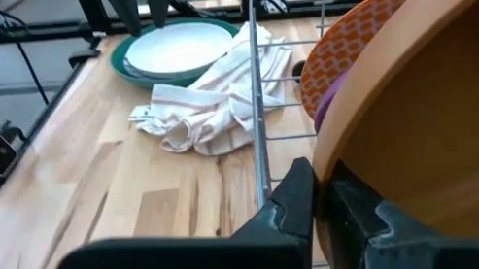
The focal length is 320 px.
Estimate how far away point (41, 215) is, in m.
0.368
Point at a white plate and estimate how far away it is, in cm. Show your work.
Location: (181, 47)
Edge pixels: (130, 63), (229, 33)
Size in the image = sqrt((229 - 130)^2 + (63 - 33)^2) = 103 px
True size: about 19.3 cm
Depth = focal length * true size / size in the image = 320 * 19.3 / 103 = 60.0 cm
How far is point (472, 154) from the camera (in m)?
0.124
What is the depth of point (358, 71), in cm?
8.8
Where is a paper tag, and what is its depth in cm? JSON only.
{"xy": [142, 112], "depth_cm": 50.9}
